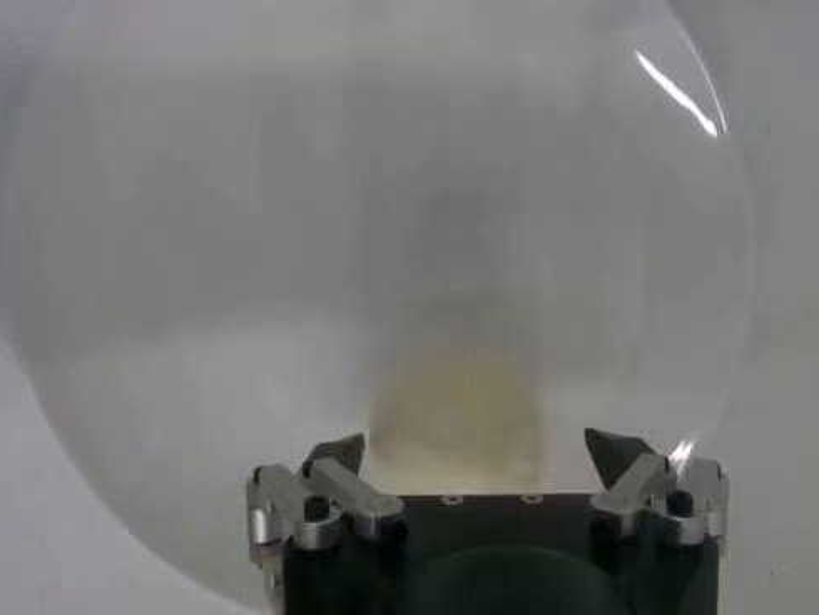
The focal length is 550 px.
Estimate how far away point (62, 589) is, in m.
0.22
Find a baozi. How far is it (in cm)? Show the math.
Position in the image: (453, 410)
Edge pixels: (371, 421), (540, 421)
Size in pixels = 540 − 371 = 169 px
Actual size ≈ 8.2 cm
Distance from the camera = focal length × actual size ÷ size in pixels = 550 × 8.2 ÷ 169 = 26.7 cm
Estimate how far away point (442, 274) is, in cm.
25.2
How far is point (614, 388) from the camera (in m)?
0.28
